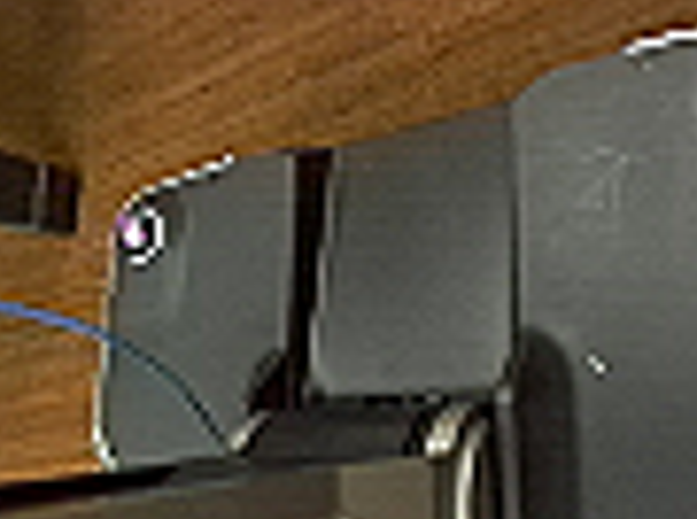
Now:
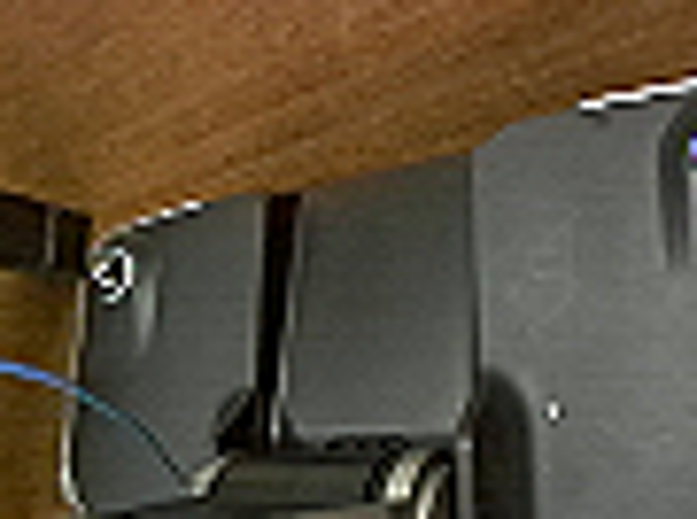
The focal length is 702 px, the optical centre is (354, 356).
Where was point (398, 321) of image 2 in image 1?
[434, 277]
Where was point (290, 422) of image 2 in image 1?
[323, 383]
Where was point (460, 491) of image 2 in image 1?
[502, 445]
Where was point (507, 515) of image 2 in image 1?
[550, 469]
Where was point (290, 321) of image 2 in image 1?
[321, 281]
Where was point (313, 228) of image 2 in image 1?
[345, 185]
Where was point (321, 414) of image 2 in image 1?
[356, 373]
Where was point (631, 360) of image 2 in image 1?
[680, 309]
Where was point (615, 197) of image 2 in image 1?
[664, 141]
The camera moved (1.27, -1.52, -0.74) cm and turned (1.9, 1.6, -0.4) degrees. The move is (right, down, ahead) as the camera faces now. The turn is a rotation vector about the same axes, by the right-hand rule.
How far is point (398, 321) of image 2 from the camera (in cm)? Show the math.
Match in image 1: (434, 277)
Lens distortion: small
Without the rotation = (434, 277) rotated by (-1.9, -1.6, 0.4) degrees = (414, 301)
Shift in y = 301 - 321 = -20 px
Pixels from centre = 301 - 356 = -55 px
Depth = (focal length × move down - pixels from centre × move ahead) / shift = (702 × (-1.52) - (-55) × (-0.74)) / (-20) = (-1067.04 - 40.7) / (-20) = -1107.74 / (-20) = 55.4 cm
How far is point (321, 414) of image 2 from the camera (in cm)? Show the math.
Match in image 1: (356, 373)
Lens distortion: small
Without the rotation = (356, 373) rotated by (-1.9, -1.6, 0.4) degrees = (336, 396)
Shift in y = 396 - 414 = -18 px
Pixels from centre = 396 - 356 = 40 px
Depth = (focal length × move down - pixels from centre × move ahead) / shift = (702 × (-1.52) - 40 × (-0.74)) / (-18) = (-1067.04 - (-29.6)) / (-18) = -1037.44 / (-18) = 57.6 cm
